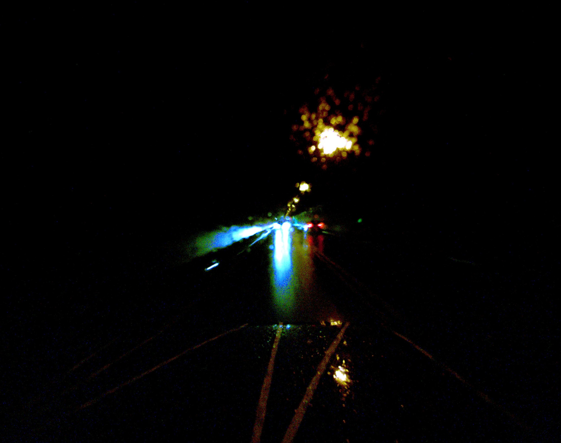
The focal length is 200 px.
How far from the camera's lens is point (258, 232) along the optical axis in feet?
84.7

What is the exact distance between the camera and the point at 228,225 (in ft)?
41.9

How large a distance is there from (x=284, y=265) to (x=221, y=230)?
210 inches

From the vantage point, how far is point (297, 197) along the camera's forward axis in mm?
27939

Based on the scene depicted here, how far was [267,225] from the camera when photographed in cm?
4186

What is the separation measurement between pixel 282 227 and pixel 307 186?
60.9ft

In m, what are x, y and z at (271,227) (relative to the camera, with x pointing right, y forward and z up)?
(-2.67, 51.05, -0.84)

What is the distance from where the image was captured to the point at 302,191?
22386mm

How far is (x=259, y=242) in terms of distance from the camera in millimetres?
15626

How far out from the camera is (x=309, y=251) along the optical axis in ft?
33.6

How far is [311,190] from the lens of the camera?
23073 mm

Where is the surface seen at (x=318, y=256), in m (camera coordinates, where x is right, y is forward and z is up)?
(1.70, 8.97, -1.50)

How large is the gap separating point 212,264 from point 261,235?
14.5 meters

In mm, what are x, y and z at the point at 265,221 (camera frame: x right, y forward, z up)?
(-3195, 39754, 517)

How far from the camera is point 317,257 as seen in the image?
28.4 feet
